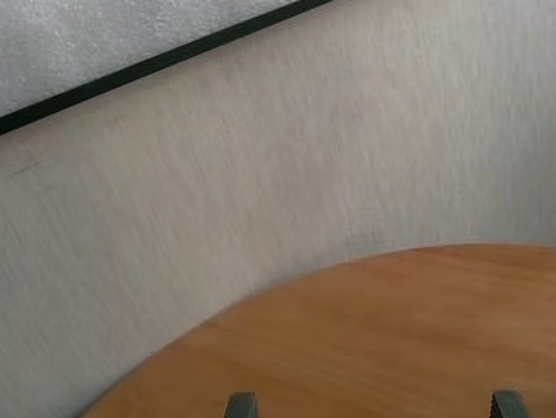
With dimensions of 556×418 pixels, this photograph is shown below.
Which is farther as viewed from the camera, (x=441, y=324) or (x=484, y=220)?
(x=484, y=220)

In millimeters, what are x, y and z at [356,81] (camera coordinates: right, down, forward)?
(83, -133, 622)

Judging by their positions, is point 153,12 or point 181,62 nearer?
point 153,12

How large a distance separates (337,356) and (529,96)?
503mm

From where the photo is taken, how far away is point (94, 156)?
0.498m

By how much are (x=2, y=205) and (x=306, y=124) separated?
0.283 metres

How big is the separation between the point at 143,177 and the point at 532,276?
1.132 feet

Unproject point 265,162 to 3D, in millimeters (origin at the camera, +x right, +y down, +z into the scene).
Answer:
(-11, -44, 585)

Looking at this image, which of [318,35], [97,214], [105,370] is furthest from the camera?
[318,35]

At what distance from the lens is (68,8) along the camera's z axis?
1.461ft

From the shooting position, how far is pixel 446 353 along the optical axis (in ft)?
1.461

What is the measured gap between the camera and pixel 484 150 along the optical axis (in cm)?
75.9

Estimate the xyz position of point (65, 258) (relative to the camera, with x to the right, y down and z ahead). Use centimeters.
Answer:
(-17.3, 4.1, 50.4)

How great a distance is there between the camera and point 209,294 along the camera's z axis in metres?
0.586

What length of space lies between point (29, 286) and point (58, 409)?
118 millimetres

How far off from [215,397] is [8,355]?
0.561 ft

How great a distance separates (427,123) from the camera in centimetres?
69.2

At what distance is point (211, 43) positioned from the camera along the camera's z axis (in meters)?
0.499

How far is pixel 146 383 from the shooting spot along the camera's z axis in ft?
1.742

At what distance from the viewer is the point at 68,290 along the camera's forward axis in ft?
1.678

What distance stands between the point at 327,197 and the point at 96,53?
0.908ft

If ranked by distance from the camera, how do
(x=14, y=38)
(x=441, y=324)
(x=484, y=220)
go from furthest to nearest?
(x=484, y=220)
(x=441, y=324)
(x=14, y=38)

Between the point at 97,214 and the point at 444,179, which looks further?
the point at 444,179
